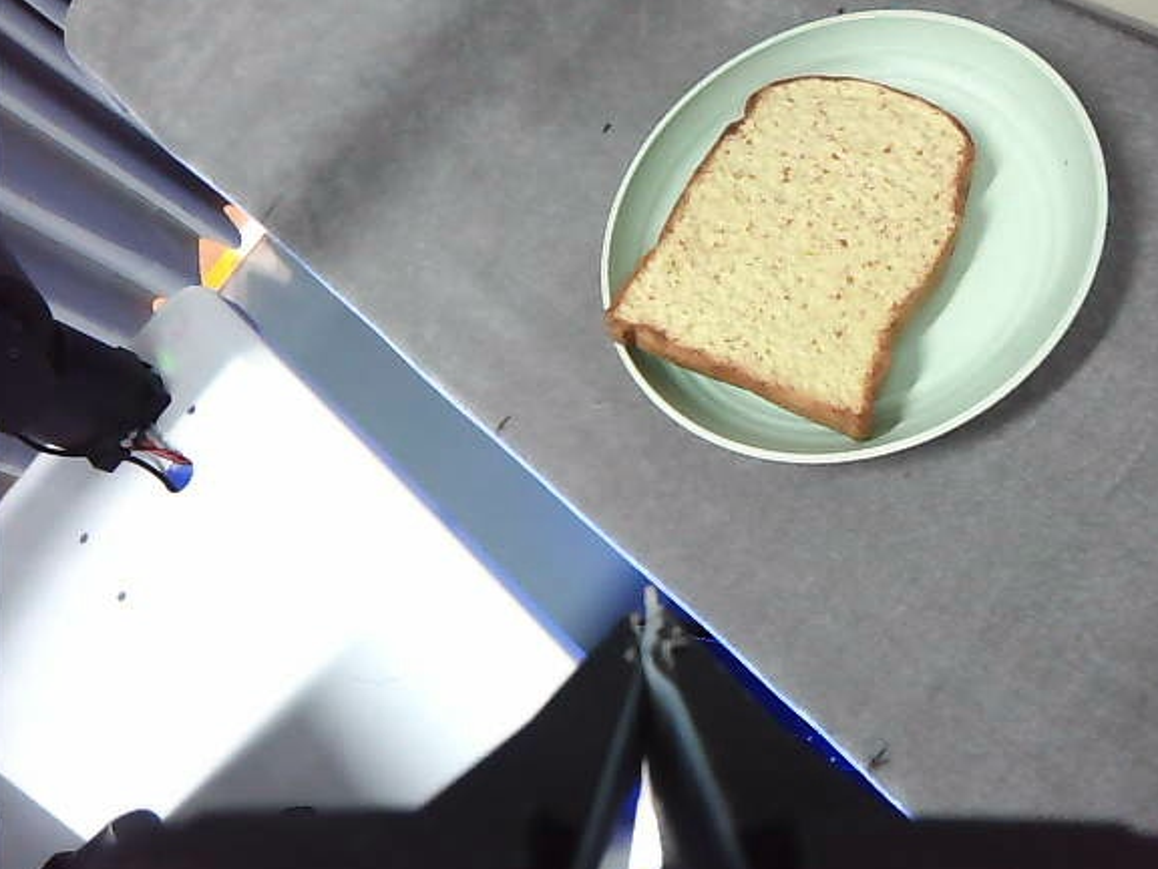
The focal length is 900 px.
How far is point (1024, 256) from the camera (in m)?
0.347
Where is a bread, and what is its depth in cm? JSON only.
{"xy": [809, 234], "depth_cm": 35.9}
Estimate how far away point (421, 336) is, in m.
0.452
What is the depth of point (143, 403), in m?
0.510
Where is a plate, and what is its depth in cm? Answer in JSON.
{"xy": [1006, 302], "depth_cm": 34.6}
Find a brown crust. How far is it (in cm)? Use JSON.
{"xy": [648, 338], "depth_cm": 36.6}
